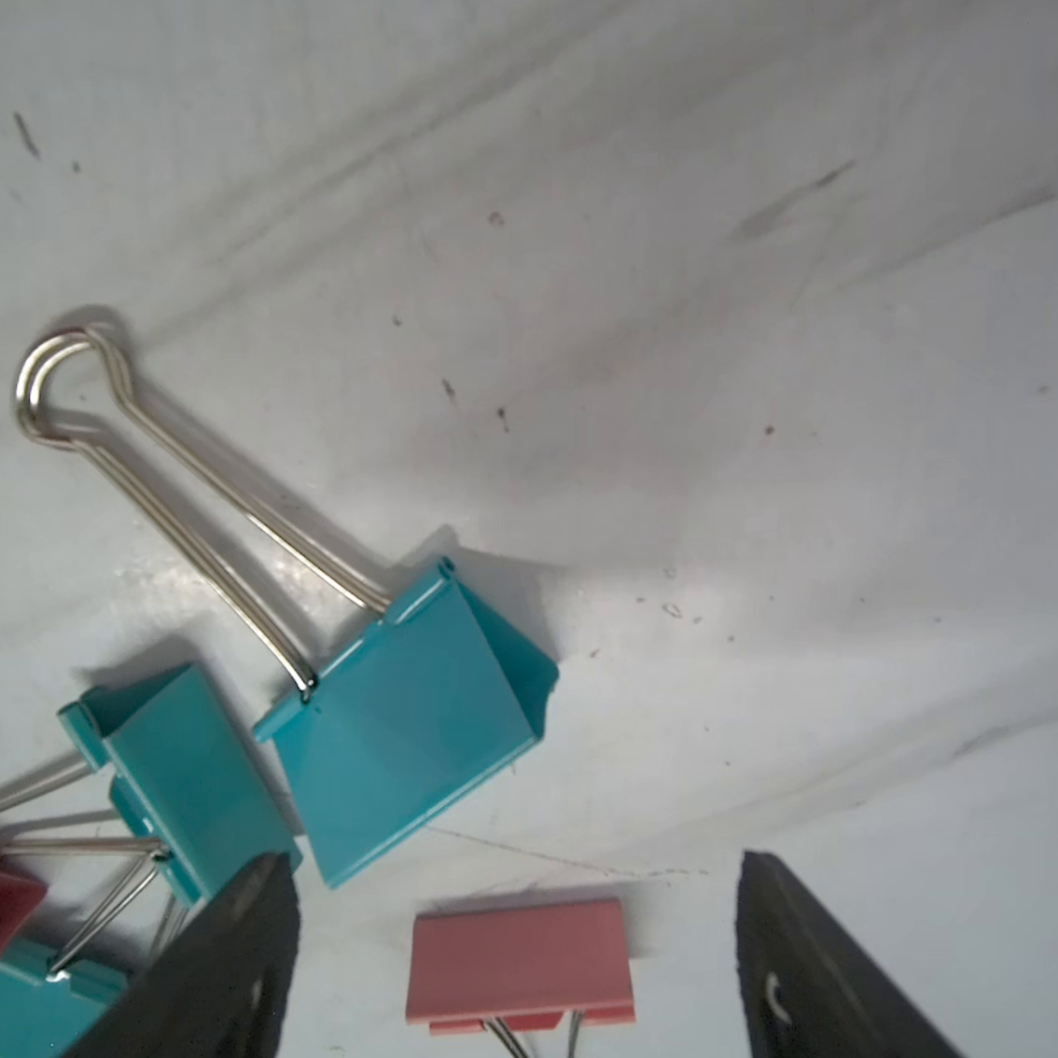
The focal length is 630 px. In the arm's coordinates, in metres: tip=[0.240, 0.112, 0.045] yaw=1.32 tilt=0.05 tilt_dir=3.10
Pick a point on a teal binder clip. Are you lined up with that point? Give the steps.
Teal binder clip: at (417, 715)
Spot straight below the gripper: (522, 749)
Gap right in the picture ≈ -0.018 m
Gap up in the picture ≈ 0.016 m
Picture right, in the arm's axes = (cos(yaw), sin(yaw)) = (cos(1.32), sin(1.32)) = (0.248, 0.969)
Picture up, in the arm's axes = (-sin(yaw), cos(yaw)) = (-0.969, 0.248)
Move = gap right × picture right + gap up × picture up = -0.018 × (0.248, 0.969) + 0.016 × (-0.969, 0.248) = (-0.020, -0.013) m
Goal = tip + move = (0.240, 0.112) + (-0.020, -0.013) = (0.220, 0.099) m
Distance to move = √((-0.020)² + (-0.013)²) = 0.024 m
Lined up (within 0.02 m)? 0.024 ≥ 0.02, so no
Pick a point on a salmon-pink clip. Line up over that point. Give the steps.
Salmon-pink clip: at (510, 967)
Spot straight below the gripper: (522, 749)
Gap right in the picture ≈ -0.002 m
Gap up in the picture ≈ -0.053 m
Picture right, in the arm's axes = (cos(yaw), sin(yaw)) = (cos(1.32), sin(1.32)) = (0.248, 0.969)
Picture up, in the arm's axes = (-sin(yaw), cos(yaw)) = (-0.969, 0.248)
Move = gap right × picture right + gap up × picture up = -0.002 × (0.248, 0.969) + (-0.053) × (-0.969, 0.248) = (0.051, -0.015) m
Goal = tip + move = (0.240, 0.112) + (0.051, -0.015) = (0.291, 0.097) m
Distance to move = √(0.051² + (-0.015)²) = 0.053 m
Lined up to begin with (within 0.02 m)? 0.053 ≥ 0.02, so no
